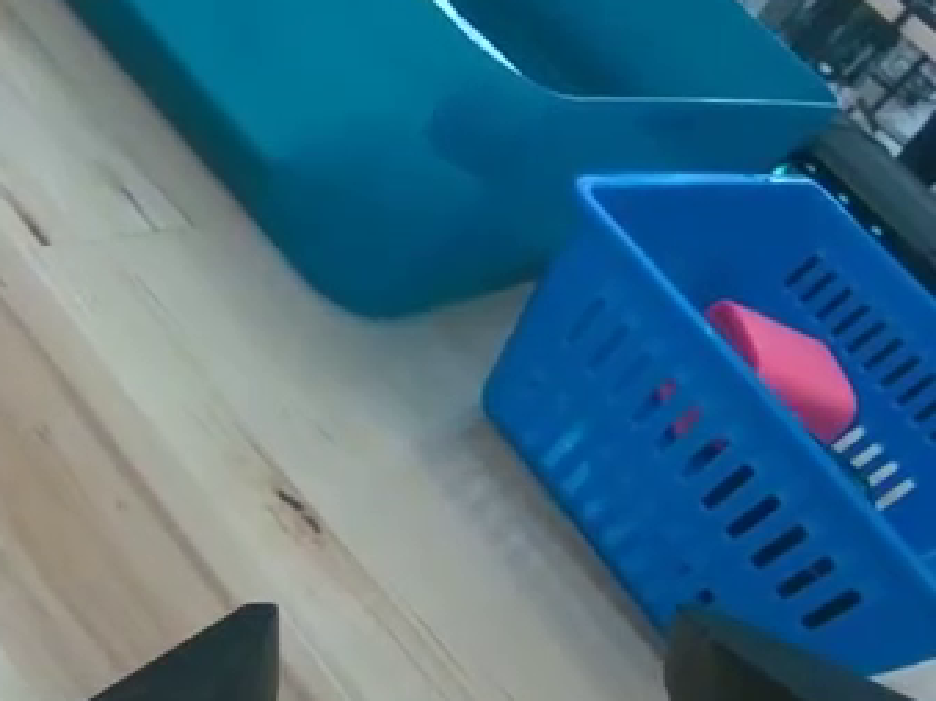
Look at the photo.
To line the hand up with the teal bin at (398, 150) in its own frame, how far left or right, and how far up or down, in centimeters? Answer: left: 1.0, then up: 5.5
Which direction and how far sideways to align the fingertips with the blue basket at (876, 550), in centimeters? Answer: right: 7.0
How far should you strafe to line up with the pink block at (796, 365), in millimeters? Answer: right: 97
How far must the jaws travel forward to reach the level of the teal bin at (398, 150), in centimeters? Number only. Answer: 9.5
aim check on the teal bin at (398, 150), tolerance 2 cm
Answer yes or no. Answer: no
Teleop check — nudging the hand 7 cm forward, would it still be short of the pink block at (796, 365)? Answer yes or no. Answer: yes
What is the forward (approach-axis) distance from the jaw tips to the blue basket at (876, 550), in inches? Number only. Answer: 1.6
